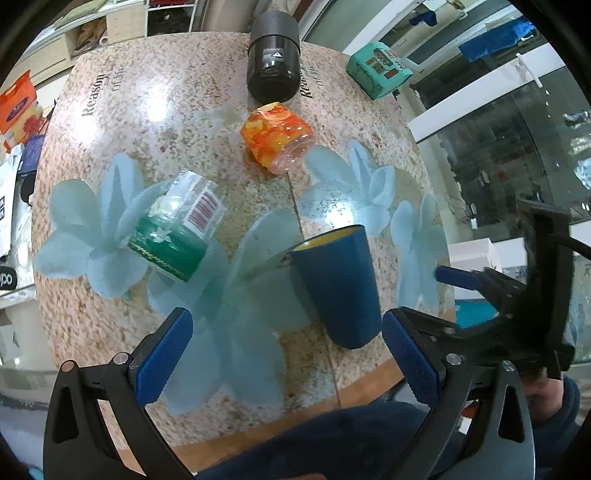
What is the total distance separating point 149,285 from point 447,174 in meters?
2.435

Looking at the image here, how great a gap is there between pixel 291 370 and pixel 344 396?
97 mm

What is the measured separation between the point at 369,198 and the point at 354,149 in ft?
0.263

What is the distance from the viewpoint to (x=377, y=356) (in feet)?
0.920

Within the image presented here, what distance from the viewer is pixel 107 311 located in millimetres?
162

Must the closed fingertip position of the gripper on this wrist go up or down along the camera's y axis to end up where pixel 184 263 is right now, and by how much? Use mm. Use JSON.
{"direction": "up", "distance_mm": 22}

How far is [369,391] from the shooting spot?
0.877ft

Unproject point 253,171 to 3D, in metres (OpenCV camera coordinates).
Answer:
(-0.042, -0.084, 0.245)

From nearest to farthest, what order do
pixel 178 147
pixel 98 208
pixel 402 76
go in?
pixel 98 208
pixel 178 147
pixel 402 76

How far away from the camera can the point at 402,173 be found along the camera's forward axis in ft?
1.176

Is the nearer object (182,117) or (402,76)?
(182,117)

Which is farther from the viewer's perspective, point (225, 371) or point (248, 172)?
point (248, 172)

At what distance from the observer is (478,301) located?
0.542 meters

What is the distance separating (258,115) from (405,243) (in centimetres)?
28.5

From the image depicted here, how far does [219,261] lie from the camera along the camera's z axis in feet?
0.715

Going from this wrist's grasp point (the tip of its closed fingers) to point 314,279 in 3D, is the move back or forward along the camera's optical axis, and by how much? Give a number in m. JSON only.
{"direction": "forward", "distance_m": 0.076}

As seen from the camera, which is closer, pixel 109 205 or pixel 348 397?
pixel 109 205

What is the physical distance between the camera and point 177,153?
0.212 m

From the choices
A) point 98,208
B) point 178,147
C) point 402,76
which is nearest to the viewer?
point 98,208

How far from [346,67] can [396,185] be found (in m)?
0.268

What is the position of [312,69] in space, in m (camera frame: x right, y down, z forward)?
(0.039, -0.316, 0.316)

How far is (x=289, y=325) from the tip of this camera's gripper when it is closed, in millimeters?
119

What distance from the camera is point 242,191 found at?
237 millimetres

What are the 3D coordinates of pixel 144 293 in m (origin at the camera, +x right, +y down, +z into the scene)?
(-0.141, 0.046, 0.182)

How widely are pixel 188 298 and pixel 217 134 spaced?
18.5cm

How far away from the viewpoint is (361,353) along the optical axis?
27.0cm

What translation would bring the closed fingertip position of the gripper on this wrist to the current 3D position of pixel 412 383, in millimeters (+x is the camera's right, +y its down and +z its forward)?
(52, 23, -58)
